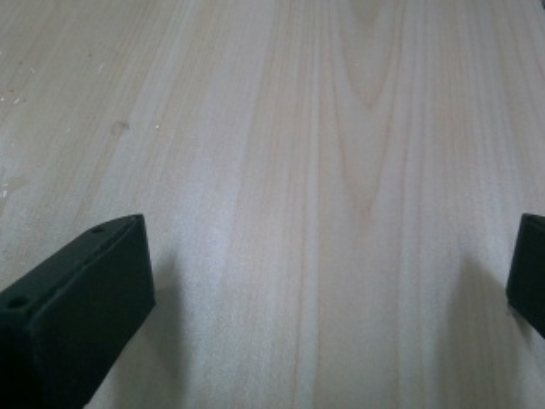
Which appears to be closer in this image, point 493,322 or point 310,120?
point 493,322

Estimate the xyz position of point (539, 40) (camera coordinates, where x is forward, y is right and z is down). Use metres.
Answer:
(0.135, 0.102, -0.063)

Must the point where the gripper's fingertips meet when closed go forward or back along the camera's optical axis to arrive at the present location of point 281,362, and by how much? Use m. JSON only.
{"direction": "back", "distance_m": 0.023}

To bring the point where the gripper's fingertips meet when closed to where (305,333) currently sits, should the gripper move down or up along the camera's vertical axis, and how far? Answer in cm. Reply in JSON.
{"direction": "down", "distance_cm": 2.5}

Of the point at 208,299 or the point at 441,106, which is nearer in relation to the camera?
the point at 208,299

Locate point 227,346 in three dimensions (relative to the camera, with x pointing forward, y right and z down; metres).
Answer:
(0.091, -0.011, 0.035)

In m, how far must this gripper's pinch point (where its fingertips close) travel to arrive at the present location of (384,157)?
0.028

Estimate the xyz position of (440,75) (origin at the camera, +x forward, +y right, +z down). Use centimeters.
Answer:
(12.8, 6.0, -4.6)

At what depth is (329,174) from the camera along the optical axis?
0.111 metres

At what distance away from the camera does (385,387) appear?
0.278 ft

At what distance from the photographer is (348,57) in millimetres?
134

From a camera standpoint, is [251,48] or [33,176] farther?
[251,48]

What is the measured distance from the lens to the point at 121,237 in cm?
7.3

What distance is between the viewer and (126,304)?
7.4 centimetres

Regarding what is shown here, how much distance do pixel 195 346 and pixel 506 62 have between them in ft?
0.465

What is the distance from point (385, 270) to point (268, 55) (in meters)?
0.088

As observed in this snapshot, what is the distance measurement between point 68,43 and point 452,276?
0.155 m

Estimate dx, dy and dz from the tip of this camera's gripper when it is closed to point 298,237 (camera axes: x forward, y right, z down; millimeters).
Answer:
(-9, -9, 3)

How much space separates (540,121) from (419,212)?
0.187ft

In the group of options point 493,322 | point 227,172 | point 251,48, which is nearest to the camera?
point 493,322

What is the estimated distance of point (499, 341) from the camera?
0.289 feet

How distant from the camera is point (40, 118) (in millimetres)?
126

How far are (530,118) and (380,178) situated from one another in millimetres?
58

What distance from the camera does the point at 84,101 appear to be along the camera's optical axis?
0.129 metres

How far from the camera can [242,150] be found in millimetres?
117

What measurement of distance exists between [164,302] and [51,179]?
5.4 cm

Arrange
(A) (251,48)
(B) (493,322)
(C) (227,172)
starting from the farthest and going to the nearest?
(A) (251,48) > (C) (227,172) > (B) (493,322)
